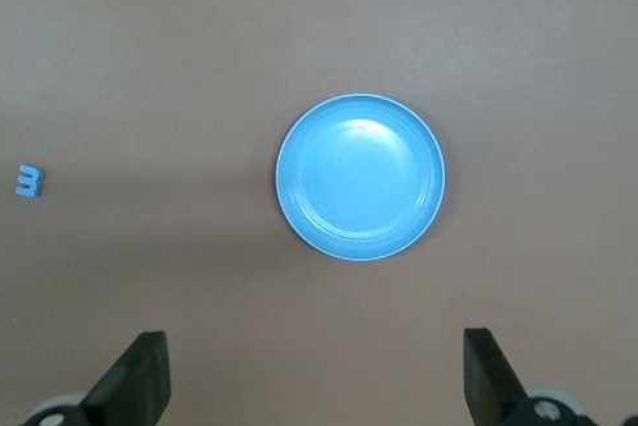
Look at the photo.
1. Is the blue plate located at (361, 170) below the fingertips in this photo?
no
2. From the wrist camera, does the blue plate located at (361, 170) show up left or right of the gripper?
right
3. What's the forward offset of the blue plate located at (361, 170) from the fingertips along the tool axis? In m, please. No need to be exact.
0.44 meters
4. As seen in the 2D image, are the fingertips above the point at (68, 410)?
yes
